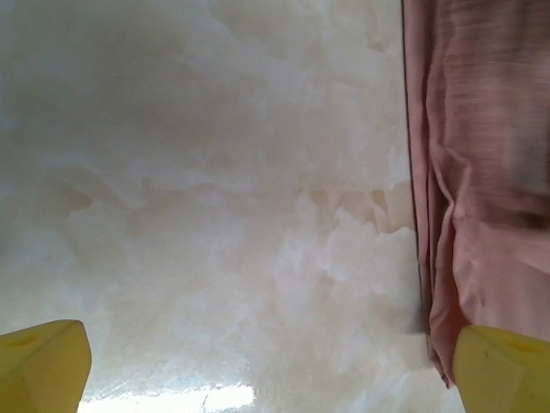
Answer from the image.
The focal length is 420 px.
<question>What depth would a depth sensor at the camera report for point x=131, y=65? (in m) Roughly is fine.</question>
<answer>0.13</answer>
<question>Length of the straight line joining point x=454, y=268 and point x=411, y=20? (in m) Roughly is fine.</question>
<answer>0.13</answer>
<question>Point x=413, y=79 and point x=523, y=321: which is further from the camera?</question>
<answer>point x=523, y=321</answer>
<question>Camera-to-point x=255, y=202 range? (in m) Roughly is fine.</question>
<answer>0.16</answer>
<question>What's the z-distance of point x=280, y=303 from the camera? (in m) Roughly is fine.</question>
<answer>0.17</answer>
